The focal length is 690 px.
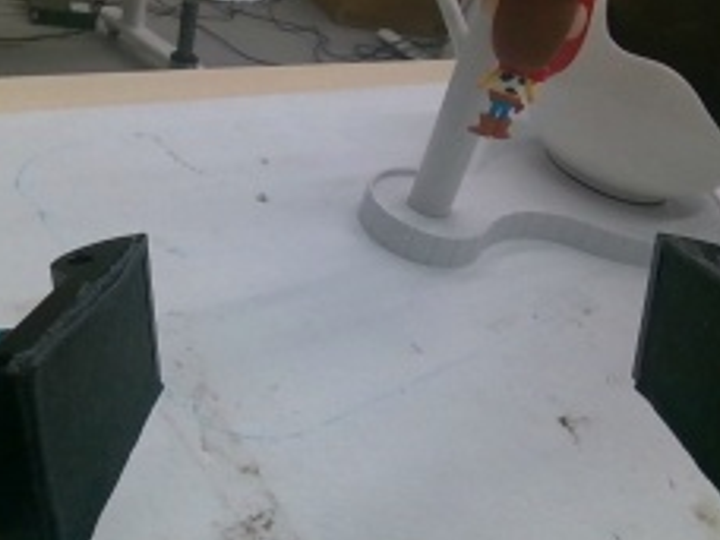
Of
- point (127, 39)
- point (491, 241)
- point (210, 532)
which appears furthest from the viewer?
point (127, 39)

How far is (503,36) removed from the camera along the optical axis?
231 mm

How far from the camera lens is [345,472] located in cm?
19.9

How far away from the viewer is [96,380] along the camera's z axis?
0.080 meters

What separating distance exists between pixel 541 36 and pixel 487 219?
0.103 m

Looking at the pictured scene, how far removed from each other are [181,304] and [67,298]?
0.160m

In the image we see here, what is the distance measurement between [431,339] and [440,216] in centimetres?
7.0

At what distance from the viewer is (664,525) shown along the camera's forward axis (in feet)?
0.712

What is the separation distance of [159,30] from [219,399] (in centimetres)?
202.2

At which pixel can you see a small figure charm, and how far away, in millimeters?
(500, 93), 242 millimeters

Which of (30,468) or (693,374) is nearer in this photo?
(30,468)

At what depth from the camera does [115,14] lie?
6.520ft

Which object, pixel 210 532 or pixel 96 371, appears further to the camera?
pixel 210 532

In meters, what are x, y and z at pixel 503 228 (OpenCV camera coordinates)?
(0.068, -0.019, 0.329)

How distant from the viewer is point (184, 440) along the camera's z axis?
7.53 inches

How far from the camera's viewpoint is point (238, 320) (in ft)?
0.777

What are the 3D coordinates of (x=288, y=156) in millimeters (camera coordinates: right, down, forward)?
(-36, -57, 344)

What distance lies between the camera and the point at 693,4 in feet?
1.072
